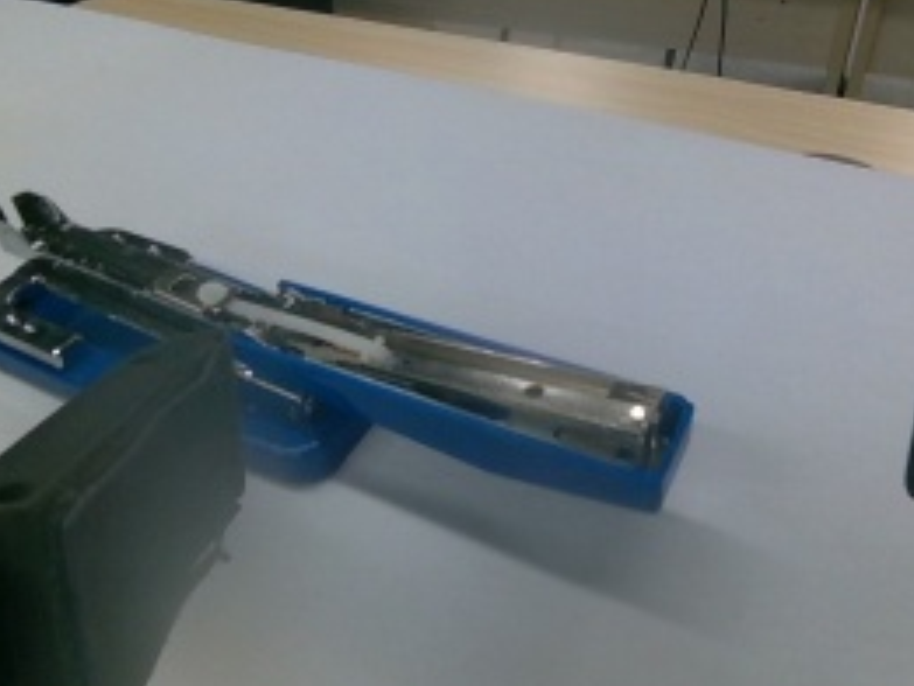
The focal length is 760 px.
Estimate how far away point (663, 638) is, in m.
0.157
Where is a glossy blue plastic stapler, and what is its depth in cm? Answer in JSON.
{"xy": [344, 365], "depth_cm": 17.8}
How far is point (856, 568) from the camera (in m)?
0.166
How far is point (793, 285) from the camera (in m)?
0.239
